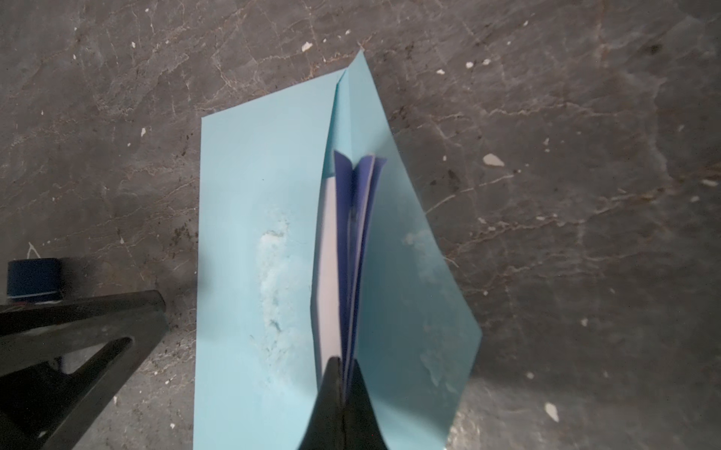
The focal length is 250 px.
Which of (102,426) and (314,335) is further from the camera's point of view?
(102,426)

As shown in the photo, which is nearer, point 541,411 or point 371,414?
point 371,414

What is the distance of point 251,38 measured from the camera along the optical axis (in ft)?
0.54

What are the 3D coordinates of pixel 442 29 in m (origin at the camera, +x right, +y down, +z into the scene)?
(0.050, -0.095, 0.130)

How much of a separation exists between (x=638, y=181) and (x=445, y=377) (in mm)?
112

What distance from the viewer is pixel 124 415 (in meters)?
0.18

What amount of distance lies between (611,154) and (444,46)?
0.09 metres

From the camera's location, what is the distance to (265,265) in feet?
0.49

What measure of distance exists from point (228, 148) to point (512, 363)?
191mm

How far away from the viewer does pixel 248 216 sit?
15.6 cm

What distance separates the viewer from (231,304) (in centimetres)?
15.5

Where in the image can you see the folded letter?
(328, 249)

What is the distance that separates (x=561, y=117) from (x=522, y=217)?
1.76 inches

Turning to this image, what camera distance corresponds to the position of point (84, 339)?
0.11 meters

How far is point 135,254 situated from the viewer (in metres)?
0.18

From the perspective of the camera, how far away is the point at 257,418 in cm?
14.6

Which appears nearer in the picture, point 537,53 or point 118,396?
point 537,53

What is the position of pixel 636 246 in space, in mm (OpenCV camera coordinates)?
(119, 8, 103)
